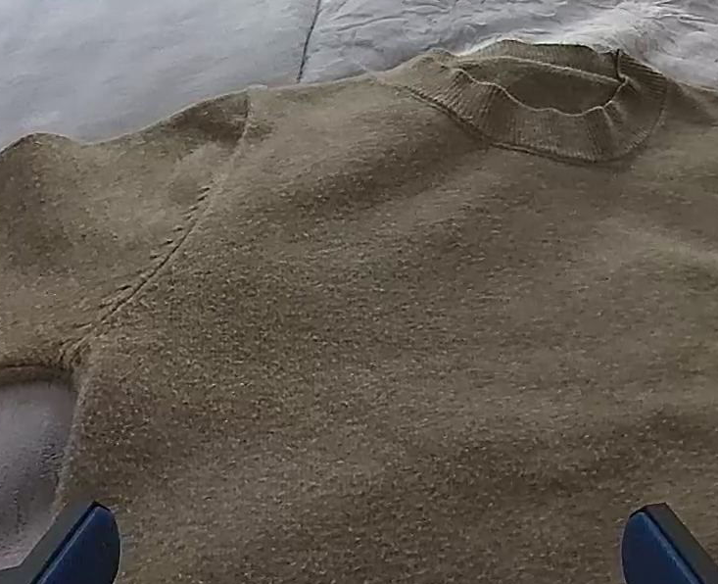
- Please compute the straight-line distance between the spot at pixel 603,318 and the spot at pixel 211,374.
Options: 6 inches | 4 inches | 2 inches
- 6 inches
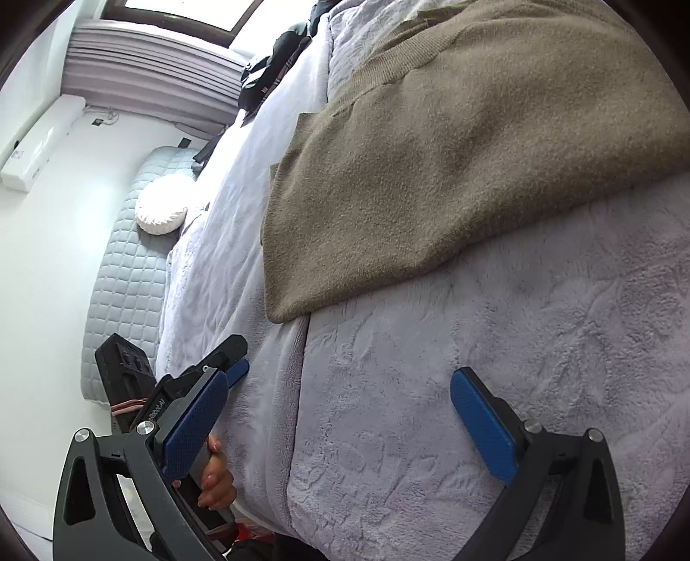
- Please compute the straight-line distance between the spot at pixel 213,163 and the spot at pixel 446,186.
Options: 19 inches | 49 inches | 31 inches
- 49 inches
